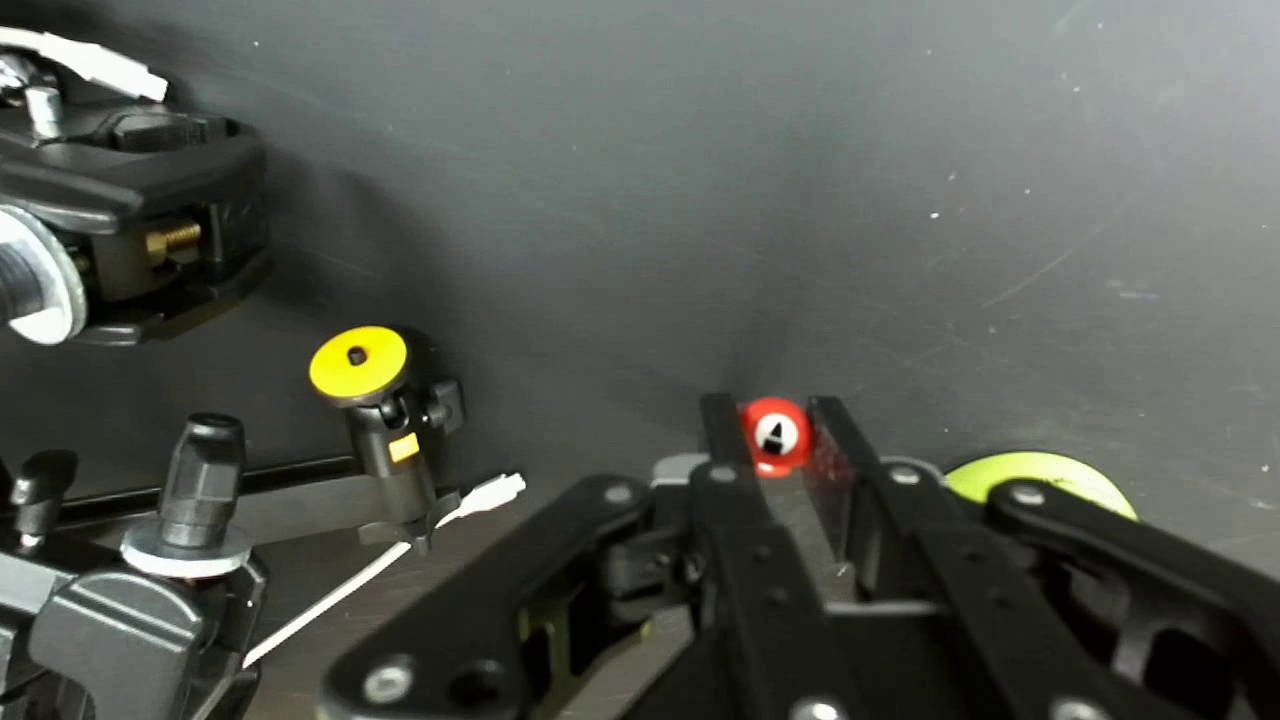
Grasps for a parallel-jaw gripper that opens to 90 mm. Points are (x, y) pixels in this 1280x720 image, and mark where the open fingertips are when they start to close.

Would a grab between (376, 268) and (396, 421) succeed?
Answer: Yes

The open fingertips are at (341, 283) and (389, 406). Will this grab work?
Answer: Yes

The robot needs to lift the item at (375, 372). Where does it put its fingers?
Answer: [[358, 269], [403, 416]]

